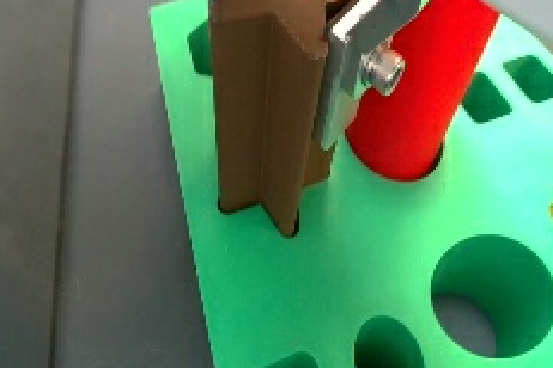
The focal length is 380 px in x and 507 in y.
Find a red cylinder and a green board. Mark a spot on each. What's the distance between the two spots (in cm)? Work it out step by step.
Red cylinder: pixel (400, 135), depth ≈ 16.6 cm
Green board: pixel (336, 316), depth ≈ 15.1 cm
Gap across the image ≈ 6.4 cm
Depth gap = 16.6 - 15.1 = 1.5 cm
Straight-line distance = √(gap across the image² + depth gap²) = √(6.4² + 1.5²) = 6.6 cm
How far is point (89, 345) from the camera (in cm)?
19.2
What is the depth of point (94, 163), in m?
0.25
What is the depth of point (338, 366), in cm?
14.2
